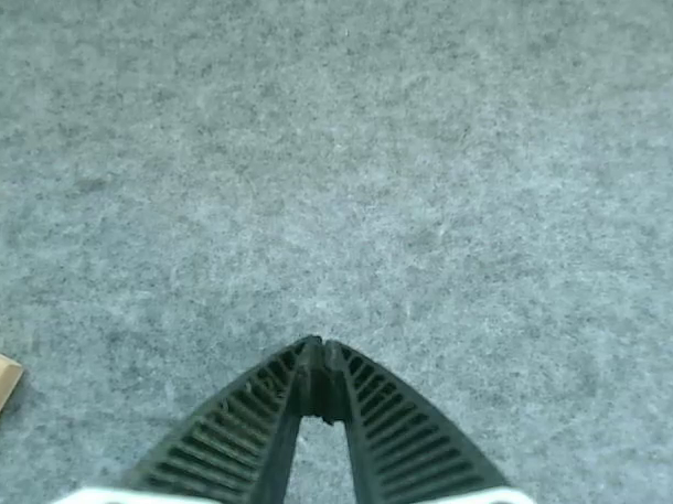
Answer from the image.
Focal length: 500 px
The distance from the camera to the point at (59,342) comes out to 7.1 in.
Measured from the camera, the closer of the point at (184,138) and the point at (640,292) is the point at (640,292).
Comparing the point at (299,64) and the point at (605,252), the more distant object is the point at (299,64).
